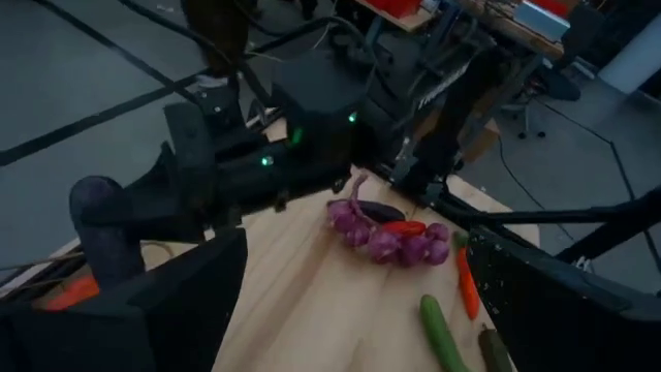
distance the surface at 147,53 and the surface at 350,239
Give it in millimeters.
2326 mm.
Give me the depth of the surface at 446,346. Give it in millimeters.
540 mm.
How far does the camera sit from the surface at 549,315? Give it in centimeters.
7.5 cm.
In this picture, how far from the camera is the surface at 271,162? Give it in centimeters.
27.7 cm.
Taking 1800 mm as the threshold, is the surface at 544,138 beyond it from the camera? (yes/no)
Yes.
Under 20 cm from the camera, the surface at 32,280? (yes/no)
No.
